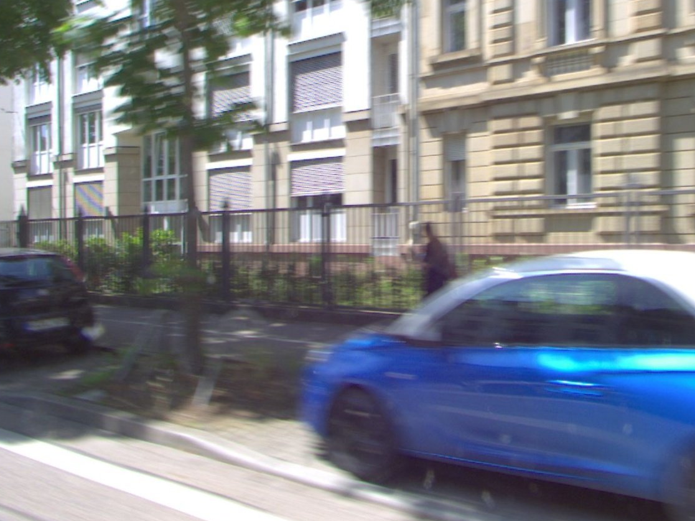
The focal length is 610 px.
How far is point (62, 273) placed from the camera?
8669 millimetres

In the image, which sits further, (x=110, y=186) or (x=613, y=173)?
(x=110, y=186)

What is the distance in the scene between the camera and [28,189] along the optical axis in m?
28.7

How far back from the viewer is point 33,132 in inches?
1129

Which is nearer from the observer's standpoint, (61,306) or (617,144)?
(61,306)

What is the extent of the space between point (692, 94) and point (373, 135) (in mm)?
8179

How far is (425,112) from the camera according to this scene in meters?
16.0

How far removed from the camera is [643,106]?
1253 cm

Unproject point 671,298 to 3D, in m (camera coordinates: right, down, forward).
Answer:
(1.83, 0.21, 3.31)

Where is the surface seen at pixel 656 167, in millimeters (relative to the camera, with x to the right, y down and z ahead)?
(6583, -1896, 12436)

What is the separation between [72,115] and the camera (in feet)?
86.3

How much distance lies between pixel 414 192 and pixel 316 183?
11.5 ft

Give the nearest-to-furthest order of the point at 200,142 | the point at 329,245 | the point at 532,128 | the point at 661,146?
the point at 200,142 → the point at 329,245 → the point at 661,146 → the point at 532,128

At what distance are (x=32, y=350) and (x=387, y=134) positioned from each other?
34.7ft

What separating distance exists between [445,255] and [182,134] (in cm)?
378

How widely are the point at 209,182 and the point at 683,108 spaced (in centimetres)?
1481

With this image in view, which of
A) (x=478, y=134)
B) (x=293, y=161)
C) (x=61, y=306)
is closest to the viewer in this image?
(x=61, y=306)

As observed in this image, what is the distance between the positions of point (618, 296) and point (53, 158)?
2845cm

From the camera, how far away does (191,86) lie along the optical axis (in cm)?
632

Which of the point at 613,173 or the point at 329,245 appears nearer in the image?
the point at 329,245

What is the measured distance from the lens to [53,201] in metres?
27.5

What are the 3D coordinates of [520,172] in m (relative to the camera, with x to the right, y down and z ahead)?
(4.16, -2.02, 14.29)

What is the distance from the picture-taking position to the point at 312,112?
1863 centimetres
